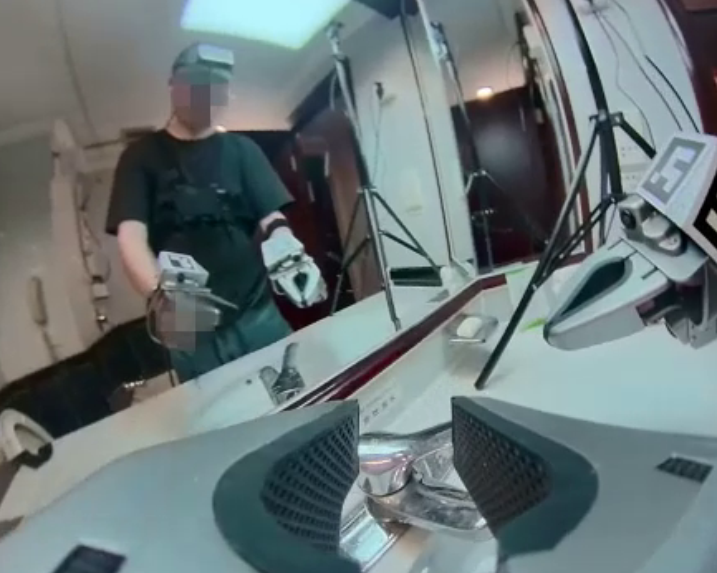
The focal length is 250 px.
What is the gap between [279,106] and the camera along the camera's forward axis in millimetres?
1538

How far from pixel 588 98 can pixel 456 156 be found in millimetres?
473

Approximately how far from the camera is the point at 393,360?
14.16 inches

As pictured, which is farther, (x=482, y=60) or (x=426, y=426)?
(x=482, y=60)

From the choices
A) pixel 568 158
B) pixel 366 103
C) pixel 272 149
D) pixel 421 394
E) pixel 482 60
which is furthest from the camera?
pixel 272 149

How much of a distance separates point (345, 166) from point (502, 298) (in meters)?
1.39

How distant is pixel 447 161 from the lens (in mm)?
810

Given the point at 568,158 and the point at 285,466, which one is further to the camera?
the point at 568,158

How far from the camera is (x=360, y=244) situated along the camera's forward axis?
32.11 inches

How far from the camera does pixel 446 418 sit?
34.3 centimetres

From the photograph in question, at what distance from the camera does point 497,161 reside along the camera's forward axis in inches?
27.73

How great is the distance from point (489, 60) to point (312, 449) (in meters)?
1.09

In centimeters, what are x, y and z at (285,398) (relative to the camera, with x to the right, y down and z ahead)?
(-11.0, 16.4, 35.5)

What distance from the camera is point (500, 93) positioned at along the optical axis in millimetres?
622

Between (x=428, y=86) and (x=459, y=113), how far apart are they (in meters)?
0.18

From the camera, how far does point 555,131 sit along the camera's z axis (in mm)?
554

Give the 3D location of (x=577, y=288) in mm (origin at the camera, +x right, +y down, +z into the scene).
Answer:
(185, 4, 163)

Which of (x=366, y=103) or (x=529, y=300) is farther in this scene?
(x=366, y=103)

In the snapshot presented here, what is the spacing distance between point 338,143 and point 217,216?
1.13m

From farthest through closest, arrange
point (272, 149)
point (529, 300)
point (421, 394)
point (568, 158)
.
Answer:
point (272, 149), point (568, 158), point (421, 394), point (529, 300)

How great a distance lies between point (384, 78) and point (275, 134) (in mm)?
1024

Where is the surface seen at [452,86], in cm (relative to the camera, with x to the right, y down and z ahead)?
(31.0, -71.8, 69.5)

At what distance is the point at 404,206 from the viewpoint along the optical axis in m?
0.99
